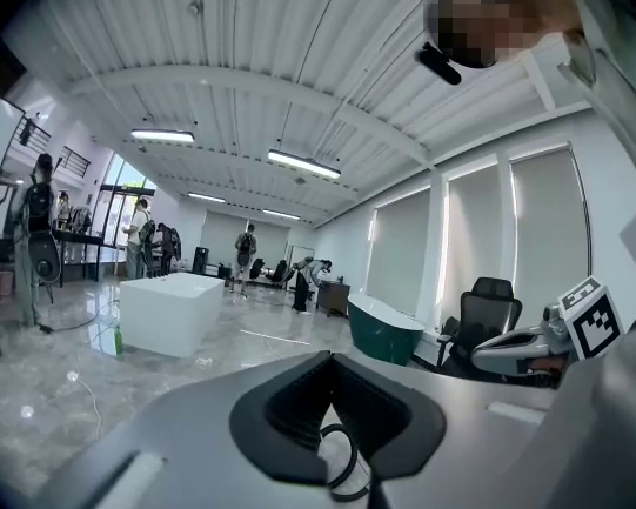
Question: What's the range from the camera to the surface at (441, 283)? [m] Number only.
Answer: 2.02

Question: Determine whether the surface at (357, 252) is positioned farther from the camera than the surface at (466, 187).
Answer: yes

Question: The surface at (203, 159): how much farther than the surface at (325, 125)? [m] Number only.
Answer: 0.81

Question: Distance of the surface at (203, 159) relative to the surface at (369, 138)? [m] Number only.
Answer: 3.10

Question: Distance of the surface at (369, 138) from the lens? [m] Number only.
Answer: 2.26

Question: Can you tell how far the surface at (333, 138) is from the camera? [m] Number only.
Answer: 2.42

